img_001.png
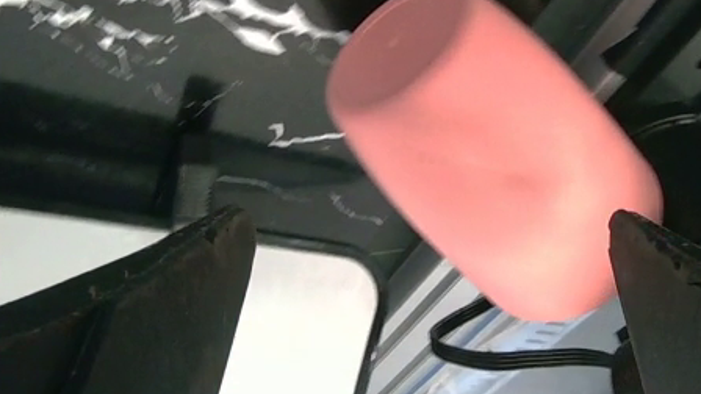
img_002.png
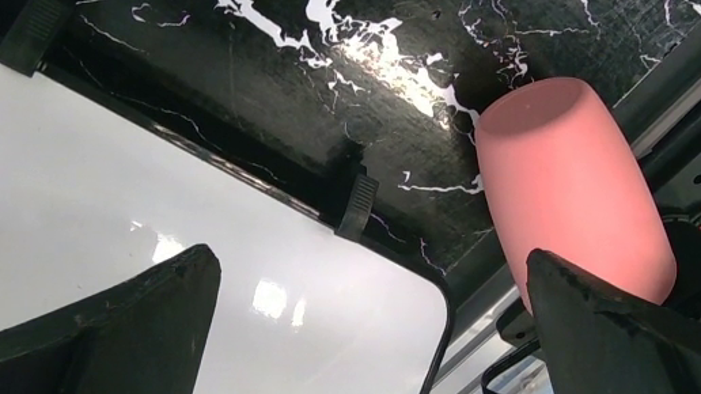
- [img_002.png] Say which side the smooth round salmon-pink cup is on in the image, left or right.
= right
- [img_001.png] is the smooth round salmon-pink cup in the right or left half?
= right
